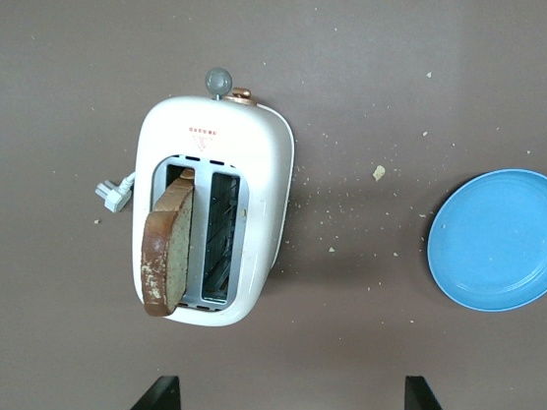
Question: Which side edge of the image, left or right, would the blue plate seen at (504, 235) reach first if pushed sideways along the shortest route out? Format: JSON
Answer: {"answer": "right"}

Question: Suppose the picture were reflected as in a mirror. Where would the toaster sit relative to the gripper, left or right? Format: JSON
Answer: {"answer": "right"}

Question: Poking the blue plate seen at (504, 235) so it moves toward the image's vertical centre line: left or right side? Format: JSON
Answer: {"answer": "right"}

